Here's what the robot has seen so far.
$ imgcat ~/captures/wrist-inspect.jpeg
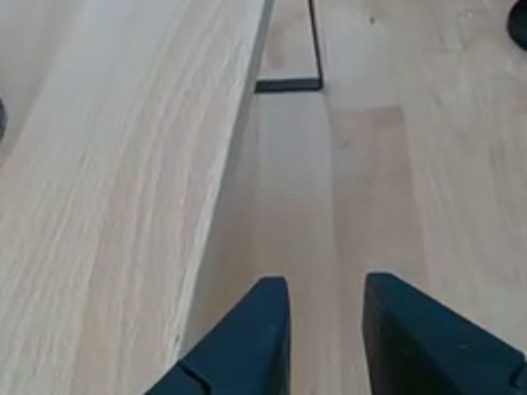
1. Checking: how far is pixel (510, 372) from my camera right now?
72 millimetres
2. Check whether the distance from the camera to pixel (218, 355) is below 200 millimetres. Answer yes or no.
Yes
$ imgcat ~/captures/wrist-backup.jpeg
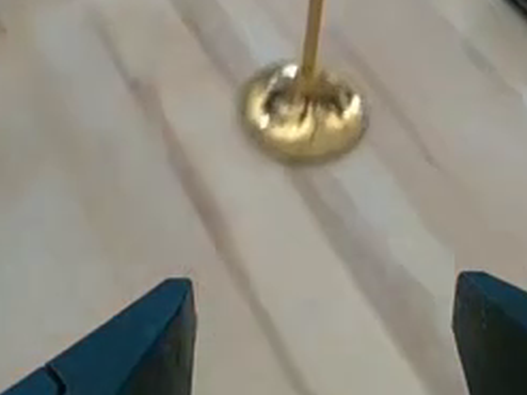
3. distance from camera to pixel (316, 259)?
319 millimetres
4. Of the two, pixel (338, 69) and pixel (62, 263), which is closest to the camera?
Pixel (62, 263)
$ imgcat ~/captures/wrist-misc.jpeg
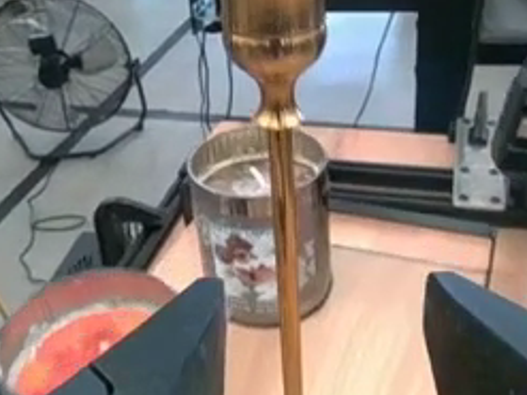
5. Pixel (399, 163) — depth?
803 millimetres
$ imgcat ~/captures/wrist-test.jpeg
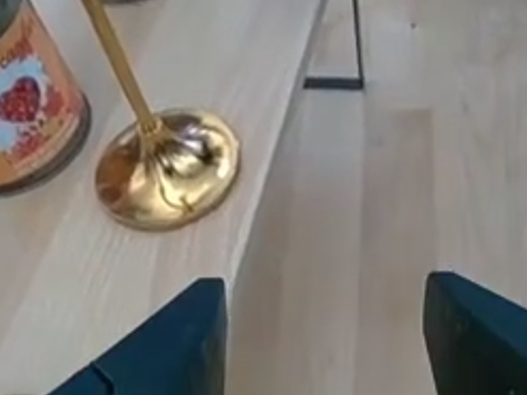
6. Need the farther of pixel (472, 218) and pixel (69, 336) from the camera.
Pixel (472, 218)
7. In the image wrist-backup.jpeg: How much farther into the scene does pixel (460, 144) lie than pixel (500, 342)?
268 millimetres
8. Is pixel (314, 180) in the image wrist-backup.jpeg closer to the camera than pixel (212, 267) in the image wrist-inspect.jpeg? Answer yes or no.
No
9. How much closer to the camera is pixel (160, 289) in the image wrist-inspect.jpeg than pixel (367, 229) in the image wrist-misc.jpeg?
490 millimetres
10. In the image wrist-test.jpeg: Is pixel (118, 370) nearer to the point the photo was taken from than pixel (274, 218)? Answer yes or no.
Yes
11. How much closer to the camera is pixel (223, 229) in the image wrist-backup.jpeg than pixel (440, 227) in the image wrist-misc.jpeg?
378 millimetres
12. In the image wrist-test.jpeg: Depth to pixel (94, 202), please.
314 millimetres
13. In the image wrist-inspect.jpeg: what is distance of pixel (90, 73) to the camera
293 millimetres
